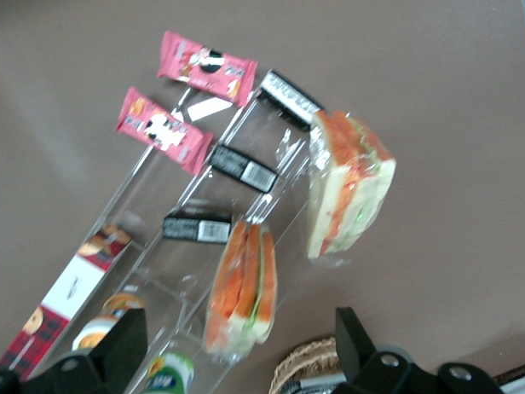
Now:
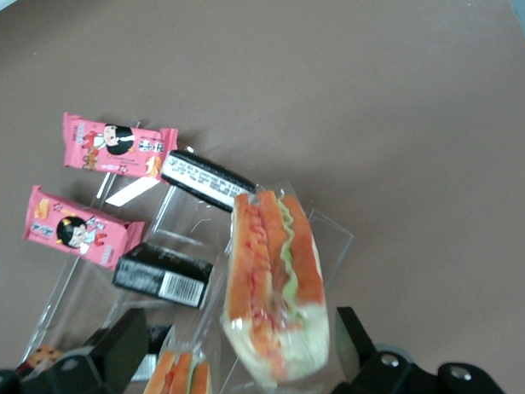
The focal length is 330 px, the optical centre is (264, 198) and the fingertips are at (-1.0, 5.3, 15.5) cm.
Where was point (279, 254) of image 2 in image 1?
[359, 142]
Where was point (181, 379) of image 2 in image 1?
[255, 238]
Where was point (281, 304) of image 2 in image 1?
[367, 161]
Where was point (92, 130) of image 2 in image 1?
[191, 48]
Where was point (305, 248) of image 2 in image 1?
[375, 141]
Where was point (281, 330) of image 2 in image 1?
[363, 178]
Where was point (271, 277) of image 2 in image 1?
[356, 150]
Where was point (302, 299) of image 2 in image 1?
[380, 158]
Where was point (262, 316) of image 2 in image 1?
[355, 167]
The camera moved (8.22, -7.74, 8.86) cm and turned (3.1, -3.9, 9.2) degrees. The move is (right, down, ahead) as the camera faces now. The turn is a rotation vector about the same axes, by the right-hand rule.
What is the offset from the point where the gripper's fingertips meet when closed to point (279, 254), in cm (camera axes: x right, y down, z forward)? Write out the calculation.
Match in image 1: (359, 142)
Lens distortion: small
With the camera's turn undone = (359, 142) rotated by (-3.1, 3.9, -9.2) degrees = (374, 143)
Parallax in y = 143 - 254 = -111 px
Pixels from centre = 143 - 198 = -55 px
Depth = (focal length * move down - pixels from centre * move ahead) / parallax = (330 * (-7.74) - (-55) * 8.86) / (-111) = (-2554.2 - (-487.3)) / (-111) = -2066.9 / (-111) = 18.6 cm
Right of the camera = (x - centre x) * depth / focal length = (279 - 264) * 18.6 / 330 = 0.8 cm
Down from the camera = (y - centre y) * depth / focal length = (254 - 198) * 18.6 / 330 = 3.2 cm
Offset = (right, down, depth) - fingertips = (0.8, 3.2, 18.6) - (-1.0, 5.3, 15.5) = (1.8, -2.1, 3.1) cm
Between the fingers? no
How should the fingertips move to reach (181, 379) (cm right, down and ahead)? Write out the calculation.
Match in image 1: (255, 238)
Lens distortion: small
With the camera's turn undone = (255, 238) rotated by (-3.1, 3.9, -9.2) degrees = (285, 255)
Parallax in y = 255 - 379 = -124 px
Pixels from centre = 255 - 198 = 57 px
Depth = (focal length * move down - pixels from centre * move ahead) / parallax = (330 * (-7.74) - 57 * 8.86) / (-124) = (-2554.2 - 505.02) / (-124) = -3059.22 / (-124) = 24.7 cm
Right of the camera: about -6.3 cm
Down from the camera: about 13.7 cm
Offset = (right, down, depth) - fingertips = (-6.3, 13.7, 24.7) - (-1.0, 5.3, 15.5) = (-5.3, 8.4, 9.2) cm
Between the fingers? no
